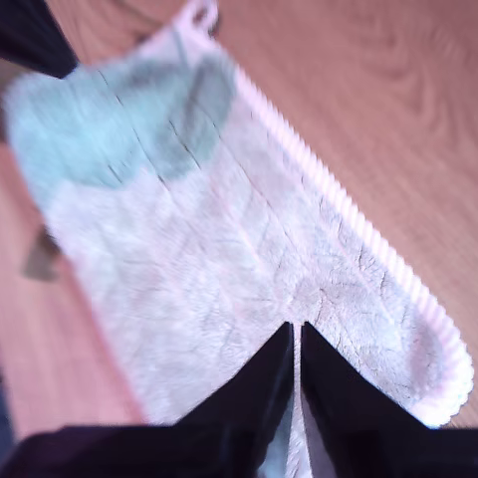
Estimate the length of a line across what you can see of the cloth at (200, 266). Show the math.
Real size: about 14.7 cm
Endpoints: (97, 321), (343, 192)
Size in pixels = sqrt((343 - 97)^2 + (321 - 192)^2) = 278 px
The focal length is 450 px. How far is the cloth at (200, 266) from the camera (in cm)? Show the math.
Distance = focal length * real size / size in pixels = 450 * 14.7 / 278 = 23.8 cm
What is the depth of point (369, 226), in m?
0.248
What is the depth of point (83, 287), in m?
0.232
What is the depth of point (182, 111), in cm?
27.9
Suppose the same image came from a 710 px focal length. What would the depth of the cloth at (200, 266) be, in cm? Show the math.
Distance = focal length * real size / size in pixels = 710 * 14.7 / 278 = 37.5 cm
